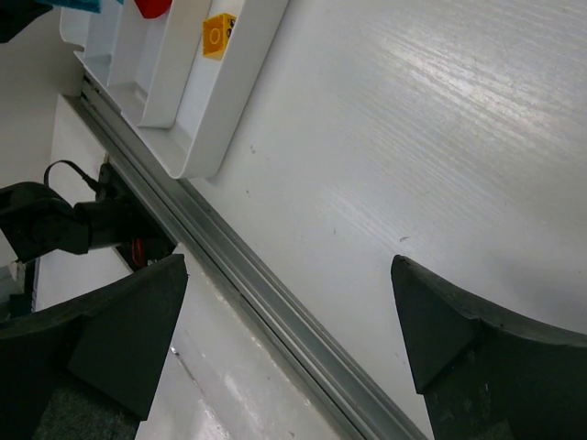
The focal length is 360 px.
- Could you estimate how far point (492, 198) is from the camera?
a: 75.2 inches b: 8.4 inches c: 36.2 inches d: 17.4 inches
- b
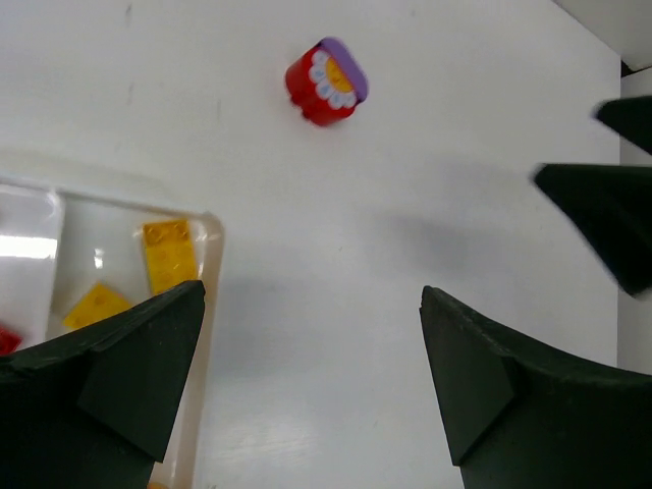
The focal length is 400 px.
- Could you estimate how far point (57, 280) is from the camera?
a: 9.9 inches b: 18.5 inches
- a
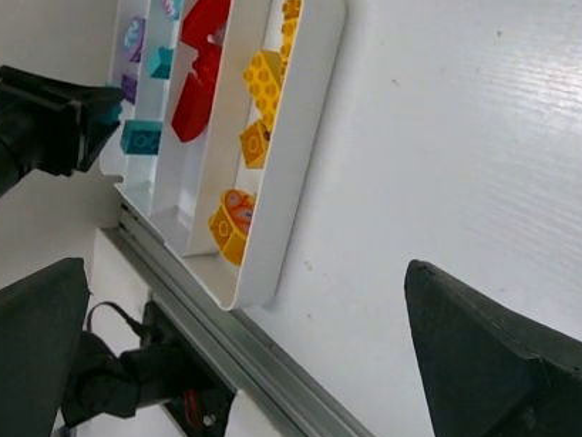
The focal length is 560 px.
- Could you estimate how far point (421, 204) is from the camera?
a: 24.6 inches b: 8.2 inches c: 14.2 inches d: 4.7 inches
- c
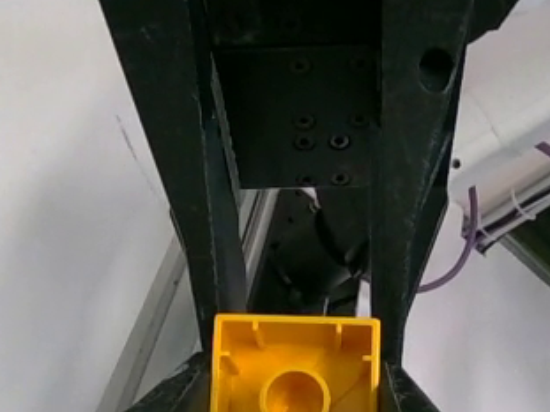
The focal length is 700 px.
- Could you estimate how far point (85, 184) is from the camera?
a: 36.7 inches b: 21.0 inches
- b
